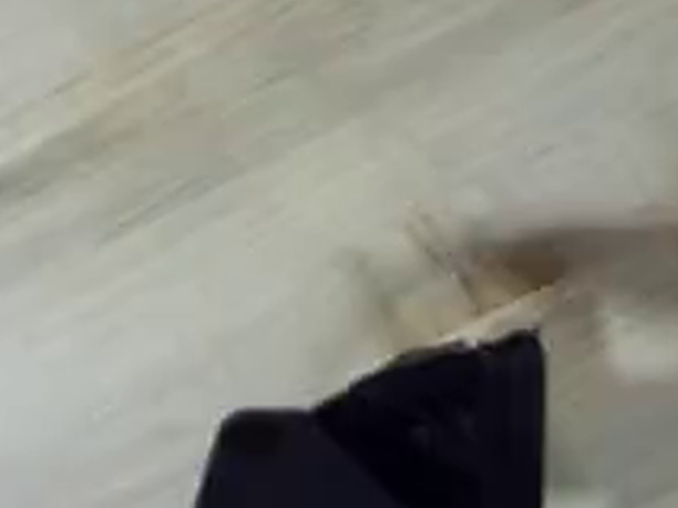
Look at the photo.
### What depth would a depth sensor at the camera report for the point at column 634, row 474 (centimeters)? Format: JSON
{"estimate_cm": 42.2}

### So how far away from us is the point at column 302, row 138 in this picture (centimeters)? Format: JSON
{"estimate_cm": 46.4}

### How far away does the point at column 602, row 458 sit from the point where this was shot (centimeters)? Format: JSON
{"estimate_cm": 42.5}

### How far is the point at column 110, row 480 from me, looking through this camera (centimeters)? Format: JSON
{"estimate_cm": 47.1}

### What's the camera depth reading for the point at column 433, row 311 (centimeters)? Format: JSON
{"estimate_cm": 44.5}

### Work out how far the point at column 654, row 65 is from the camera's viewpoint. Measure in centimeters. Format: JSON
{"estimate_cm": 43.3}

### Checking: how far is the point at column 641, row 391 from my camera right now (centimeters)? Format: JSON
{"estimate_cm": 42.3}

